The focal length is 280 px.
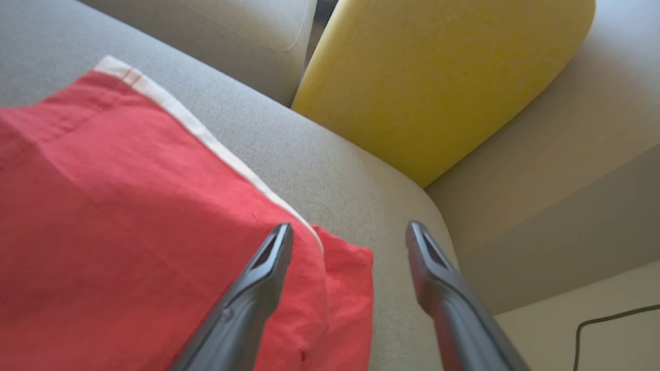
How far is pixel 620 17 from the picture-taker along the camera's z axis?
1.076 ft

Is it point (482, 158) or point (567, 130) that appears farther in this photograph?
point (482, 158)

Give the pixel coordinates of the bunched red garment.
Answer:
[119, 235]

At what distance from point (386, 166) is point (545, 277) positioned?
0.301 m

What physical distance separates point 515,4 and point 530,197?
0.241 m

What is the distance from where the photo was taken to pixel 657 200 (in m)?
0.291

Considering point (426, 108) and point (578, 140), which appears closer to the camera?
point (578, 140)

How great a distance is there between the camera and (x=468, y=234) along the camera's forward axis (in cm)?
43.6

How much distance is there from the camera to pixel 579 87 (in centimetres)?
34.9

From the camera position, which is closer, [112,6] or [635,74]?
[635,74]

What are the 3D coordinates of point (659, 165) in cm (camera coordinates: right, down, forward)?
(34.5, -2.1, 26.7)

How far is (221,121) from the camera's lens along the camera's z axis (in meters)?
0.283

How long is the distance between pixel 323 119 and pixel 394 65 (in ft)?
0.463

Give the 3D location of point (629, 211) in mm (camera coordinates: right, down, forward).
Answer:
(355, 31, 309)

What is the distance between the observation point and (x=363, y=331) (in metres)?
0.212

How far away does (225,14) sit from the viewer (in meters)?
0.460

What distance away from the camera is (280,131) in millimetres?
332

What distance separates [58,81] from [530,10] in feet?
1.582
